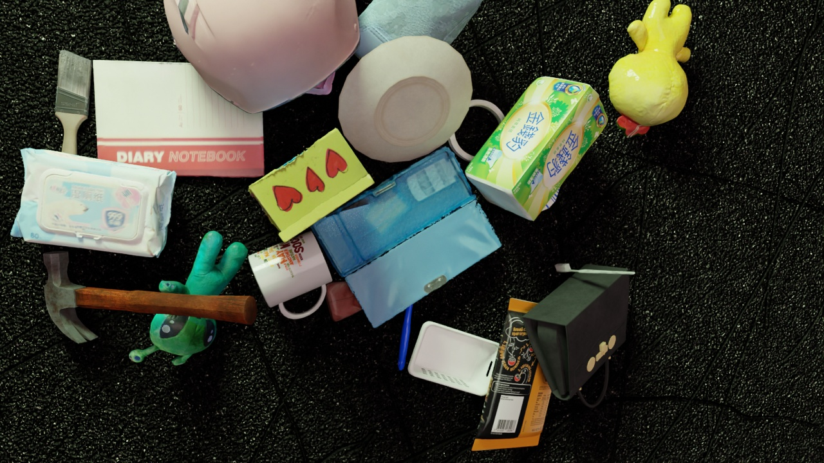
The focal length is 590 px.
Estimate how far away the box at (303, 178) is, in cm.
72.4
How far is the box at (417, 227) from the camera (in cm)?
84.4
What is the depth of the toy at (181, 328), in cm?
77.2
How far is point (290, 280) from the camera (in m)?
0.76
